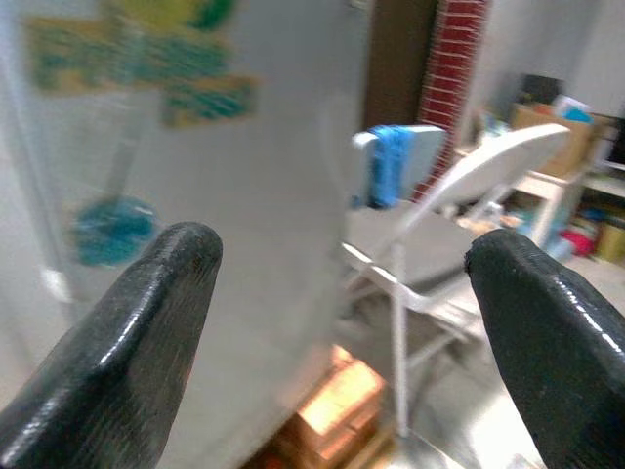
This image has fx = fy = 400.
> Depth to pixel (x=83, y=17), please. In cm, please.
about 25.3 centimetres
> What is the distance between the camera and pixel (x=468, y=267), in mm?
about 103 millimetres
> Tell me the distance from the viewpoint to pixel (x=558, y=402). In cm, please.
about 6.8 centimetres
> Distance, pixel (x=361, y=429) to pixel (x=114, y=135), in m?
about 0.739 metres
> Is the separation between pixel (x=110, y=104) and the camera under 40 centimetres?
yes
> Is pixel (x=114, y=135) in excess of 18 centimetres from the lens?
yes
